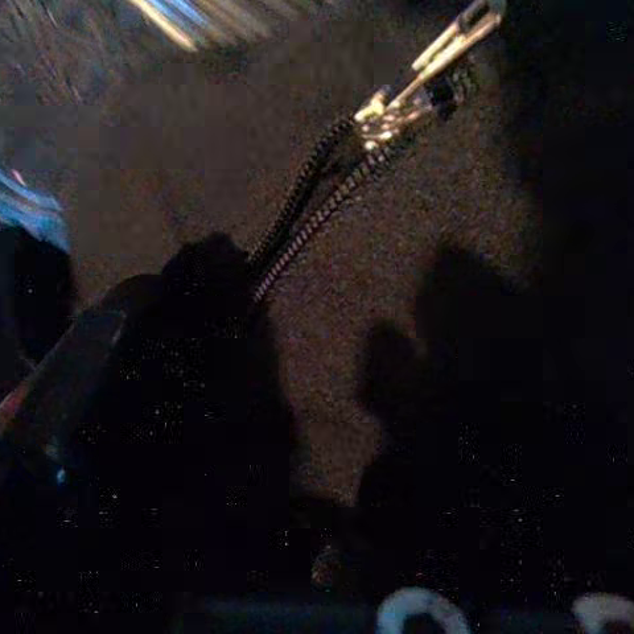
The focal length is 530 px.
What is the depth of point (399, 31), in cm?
8.8
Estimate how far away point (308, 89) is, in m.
0.094
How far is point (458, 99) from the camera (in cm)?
8.4
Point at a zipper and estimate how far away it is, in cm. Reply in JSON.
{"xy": [385, 124], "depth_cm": 8.8}
